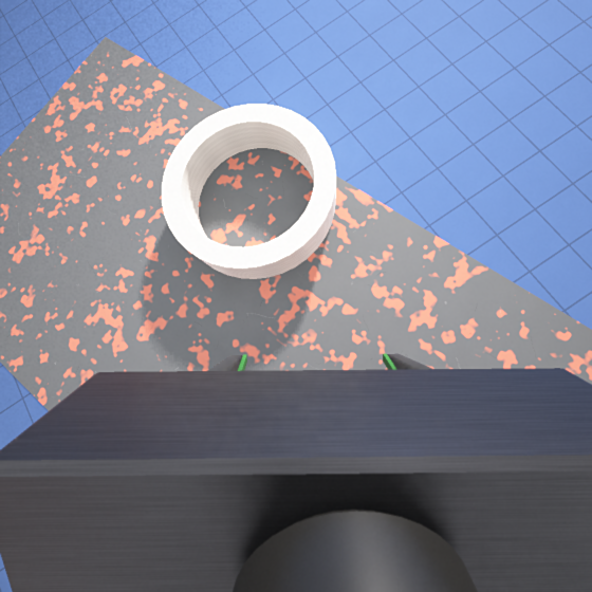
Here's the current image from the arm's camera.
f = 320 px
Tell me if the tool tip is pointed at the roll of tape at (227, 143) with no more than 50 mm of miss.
no
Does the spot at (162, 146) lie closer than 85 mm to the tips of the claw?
no
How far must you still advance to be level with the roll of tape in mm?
around 67 mm
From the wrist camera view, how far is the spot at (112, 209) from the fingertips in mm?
around 166 mm
